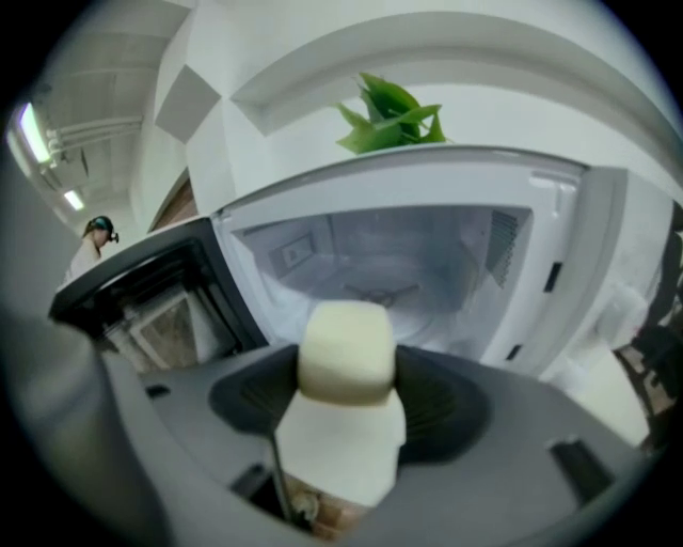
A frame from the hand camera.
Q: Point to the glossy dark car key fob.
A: The camera can't see the glossy dark car key fob from here.
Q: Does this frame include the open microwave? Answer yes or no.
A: yes
